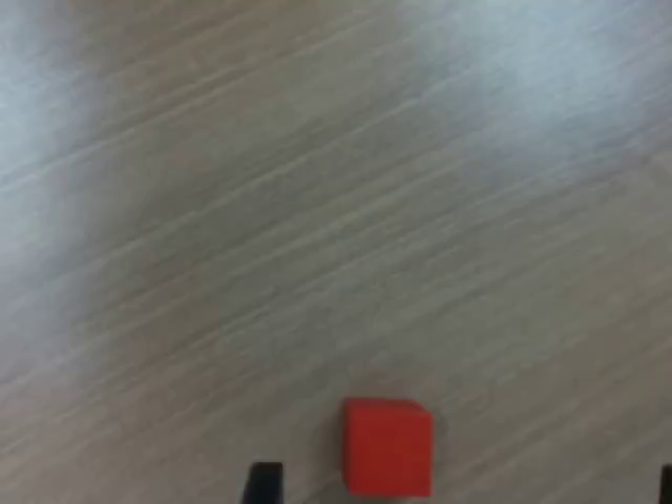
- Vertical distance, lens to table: 228 mm
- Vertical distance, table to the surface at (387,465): 25 mm
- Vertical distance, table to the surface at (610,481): 0 mm
